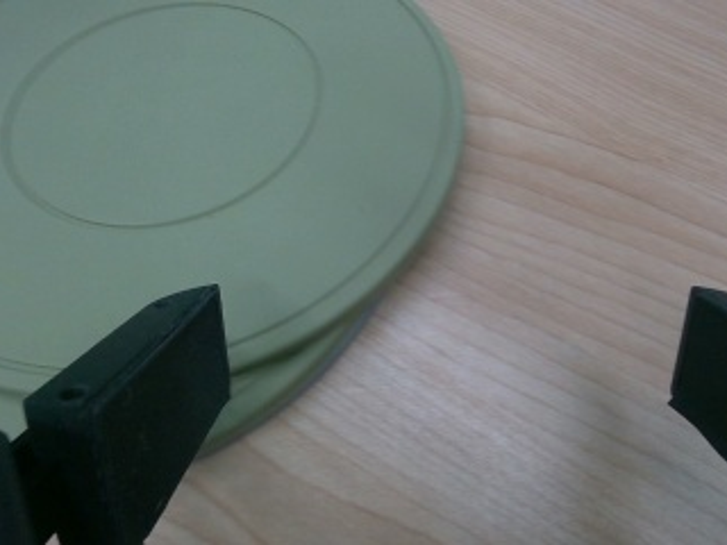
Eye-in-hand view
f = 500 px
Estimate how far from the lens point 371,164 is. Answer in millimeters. The distance between the lens and point 371,164 is 134mm.
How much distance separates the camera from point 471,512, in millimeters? Relative to the camera, point 471,512 sits at a depth of 104mm.
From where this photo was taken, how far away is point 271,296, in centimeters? From where the picture was taken, point 271,296 is about 12.0cm away.
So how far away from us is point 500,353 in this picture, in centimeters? From the lens, point 500,353 is about 11.8cm away.
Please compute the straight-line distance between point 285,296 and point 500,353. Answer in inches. The vector from point 285,296 to point 500,353 has a length of 2.1in.
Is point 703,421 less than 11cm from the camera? yes
